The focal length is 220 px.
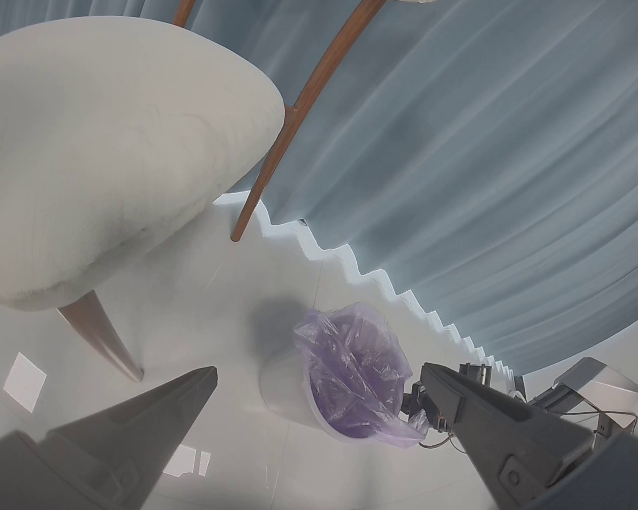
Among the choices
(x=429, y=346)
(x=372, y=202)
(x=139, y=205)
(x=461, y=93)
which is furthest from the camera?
(x=429, y=346)

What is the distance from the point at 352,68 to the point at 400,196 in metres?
0.37

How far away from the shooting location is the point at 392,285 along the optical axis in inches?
36.04

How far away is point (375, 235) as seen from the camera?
0.77 meters

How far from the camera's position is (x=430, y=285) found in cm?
91.0

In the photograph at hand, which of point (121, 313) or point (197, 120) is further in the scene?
point (121, 313)

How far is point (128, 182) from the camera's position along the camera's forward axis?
0.220 ft

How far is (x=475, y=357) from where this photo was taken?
3.764ft

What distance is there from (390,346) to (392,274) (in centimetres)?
53.1

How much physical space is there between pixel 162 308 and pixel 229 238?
27.8cm

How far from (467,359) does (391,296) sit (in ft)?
2.42

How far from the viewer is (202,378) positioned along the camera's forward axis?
3.08 inches

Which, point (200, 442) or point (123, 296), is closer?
point (200, 442)

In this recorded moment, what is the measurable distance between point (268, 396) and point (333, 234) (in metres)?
0.50

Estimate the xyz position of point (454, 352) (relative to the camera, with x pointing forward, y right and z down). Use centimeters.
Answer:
(101.7, 74.0, 52.8)

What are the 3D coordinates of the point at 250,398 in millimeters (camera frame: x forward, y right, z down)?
(419, -152, 321)

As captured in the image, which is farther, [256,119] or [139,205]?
[256,119]

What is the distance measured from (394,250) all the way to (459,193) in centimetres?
27.2

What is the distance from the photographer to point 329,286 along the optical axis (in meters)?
0.75

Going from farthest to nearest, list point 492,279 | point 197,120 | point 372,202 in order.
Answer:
point 492,279, point 372,202, point 197,120

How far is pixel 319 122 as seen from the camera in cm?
49.9

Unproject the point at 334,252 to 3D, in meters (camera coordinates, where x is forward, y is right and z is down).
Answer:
(0.861, 0.062, -0.011)

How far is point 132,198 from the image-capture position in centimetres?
6.9
